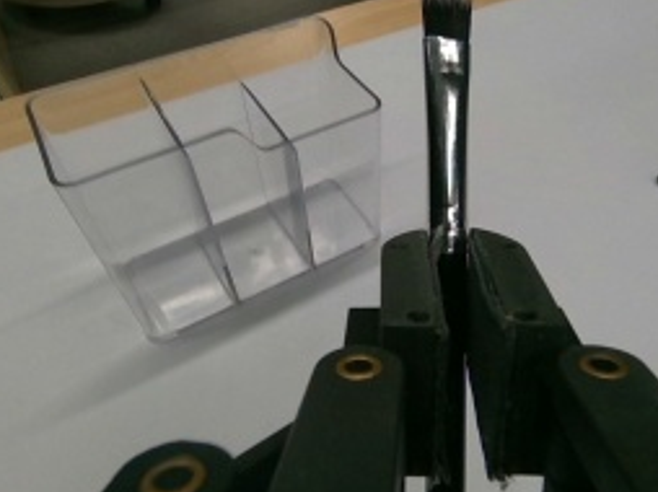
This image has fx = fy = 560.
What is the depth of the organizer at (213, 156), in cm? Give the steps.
True span: about 12.7 cm
Opposite edges: (81, 227), (369, 91)
Span in the image = sqrt((369 - 81)^2 + (227 - 91)^2) = 318 px
Depth = focal length * true span / span in the image = 560 * 12.7 / 318 = 22.4 cm
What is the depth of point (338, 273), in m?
0.289
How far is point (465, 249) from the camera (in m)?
0.092
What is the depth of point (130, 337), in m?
0.263
